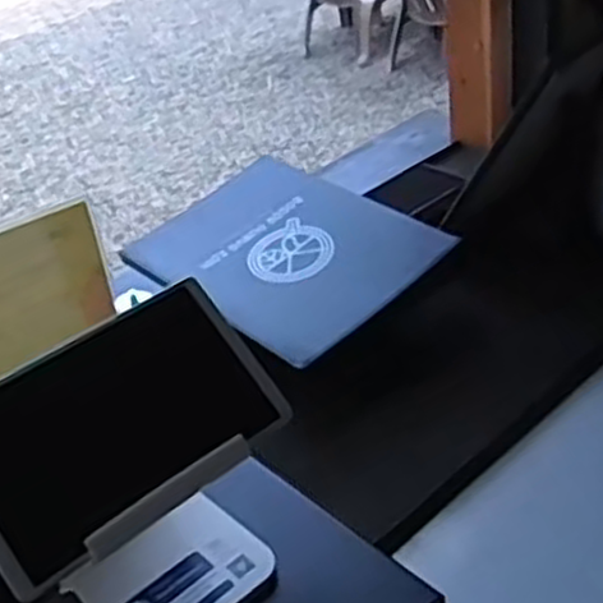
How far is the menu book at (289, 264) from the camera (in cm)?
102.2
